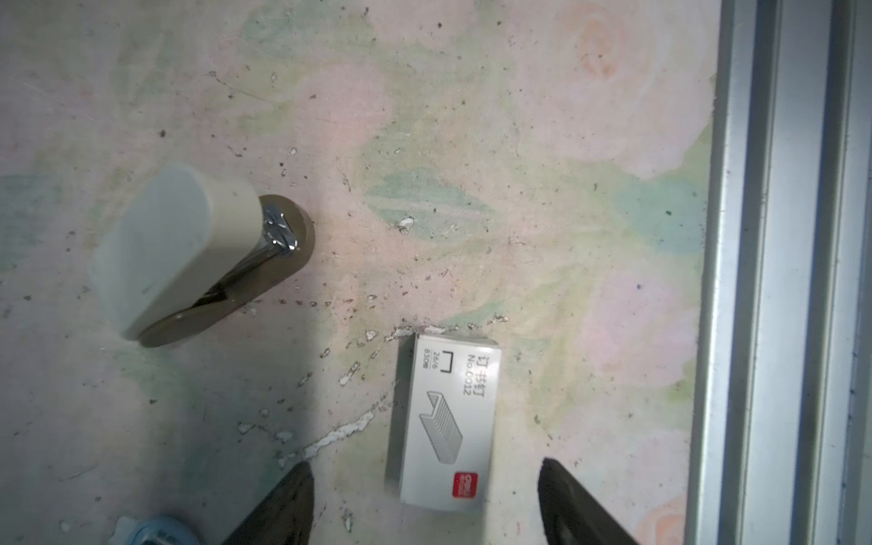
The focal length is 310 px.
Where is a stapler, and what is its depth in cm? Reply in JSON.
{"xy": [188, 254], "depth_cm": 7.9}
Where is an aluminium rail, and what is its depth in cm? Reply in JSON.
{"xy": [778, 283], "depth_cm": 12.4}
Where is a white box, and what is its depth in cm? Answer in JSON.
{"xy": [444, 425], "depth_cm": 10.7}
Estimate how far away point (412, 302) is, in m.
0.123
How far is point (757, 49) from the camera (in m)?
0.123
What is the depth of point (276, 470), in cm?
12.4
